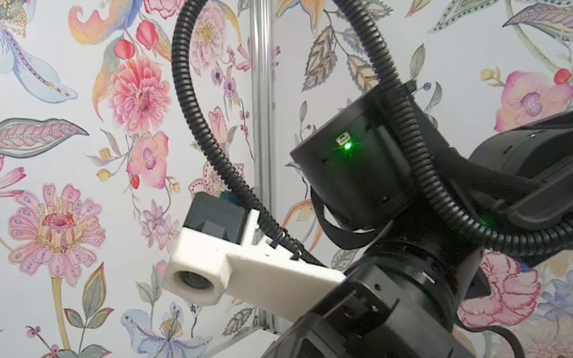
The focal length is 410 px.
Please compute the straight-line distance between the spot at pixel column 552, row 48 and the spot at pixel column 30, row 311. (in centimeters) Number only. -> 81.6
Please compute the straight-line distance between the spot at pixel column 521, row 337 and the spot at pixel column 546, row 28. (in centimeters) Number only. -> 43.1
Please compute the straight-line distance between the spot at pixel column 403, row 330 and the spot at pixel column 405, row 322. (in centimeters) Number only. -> 0.4
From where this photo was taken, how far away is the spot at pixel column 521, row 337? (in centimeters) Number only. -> 72.1
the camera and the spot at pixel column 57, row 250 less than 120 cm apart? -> Yes
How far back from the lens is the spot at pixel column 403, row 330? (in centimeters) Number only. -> 17.3
